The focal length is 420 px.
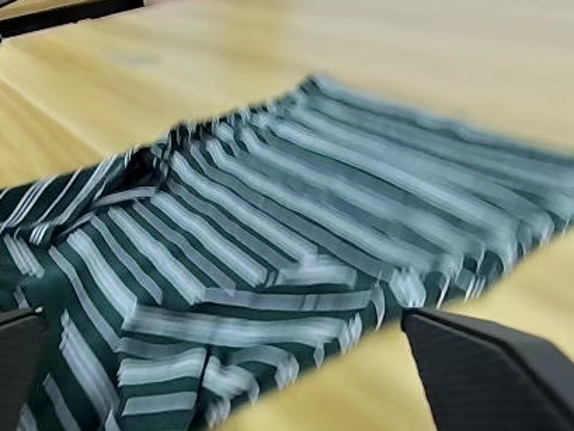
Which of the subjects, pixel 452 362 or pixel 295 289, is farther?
pixel 295 289

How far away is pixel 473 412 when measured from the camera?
0.076 metres

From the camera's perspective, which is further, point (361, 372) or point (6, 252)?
point (6, 252)

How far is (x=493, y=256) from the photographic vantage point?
9.41 inches

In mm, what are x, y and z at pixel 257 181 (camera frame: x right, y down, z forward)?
(-23, -25, 327)

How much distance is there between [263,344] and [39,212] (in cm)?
20.5

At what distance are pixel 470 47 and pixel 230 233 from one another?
0.419m

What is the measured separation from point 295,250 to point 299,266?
0.015 meters

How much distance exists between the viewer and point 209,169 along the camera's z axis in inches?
13.63

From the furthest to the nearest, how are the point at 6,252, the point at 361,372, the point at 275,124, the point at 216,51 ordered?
the point at 216,51 > the point at 275,124 > the point at 6,252 > the point at 361,372

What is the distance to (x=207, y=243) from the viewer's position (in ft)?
0.876

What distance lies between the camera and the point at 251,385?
182 mm

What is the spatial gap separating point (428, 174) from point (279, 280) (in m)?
0.141

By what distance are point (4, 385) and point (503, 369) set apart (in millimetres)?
88

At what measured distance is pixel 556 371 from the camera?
0.066m

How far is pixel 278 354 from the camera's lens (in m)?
0.195

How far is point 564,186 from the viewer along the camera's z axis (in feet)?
0.965

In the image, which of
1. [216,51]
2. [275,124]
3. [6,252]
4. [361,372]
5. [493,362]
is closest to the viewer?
[493,362]

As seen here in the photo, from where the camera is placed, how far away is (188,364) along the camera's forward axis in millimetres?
188

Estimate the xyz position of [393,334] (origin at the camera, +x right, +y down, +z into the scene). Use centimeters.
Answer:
(5.0, 5.6, 20.3)

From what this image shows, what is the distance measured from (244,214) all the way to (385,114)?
18.5 centimetres

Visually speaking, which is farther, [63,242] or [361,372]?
[63,242]

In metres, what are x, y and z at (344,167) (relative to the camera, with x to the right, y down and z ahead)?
(0.042, -0.034, 0.335)
